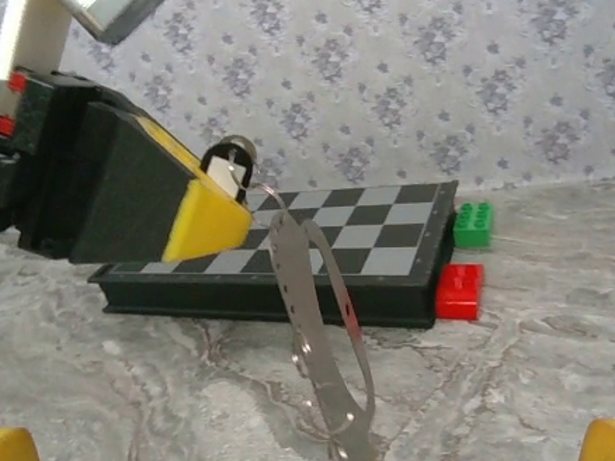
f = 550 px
1. Turn the image a quarter turn counterclockwise. Which of the green block at (475, 215) or the red block at (459, 288) would then be further right?
The red block.
2. If the photo were flipped upside down, which of the green block at (475, 215) or the red block at (459, 288) would end up nearer the bottom edge?
The green block.
3. Would cropping away the left half of this picture keep the red block at (459, 288) in view?
Yes.
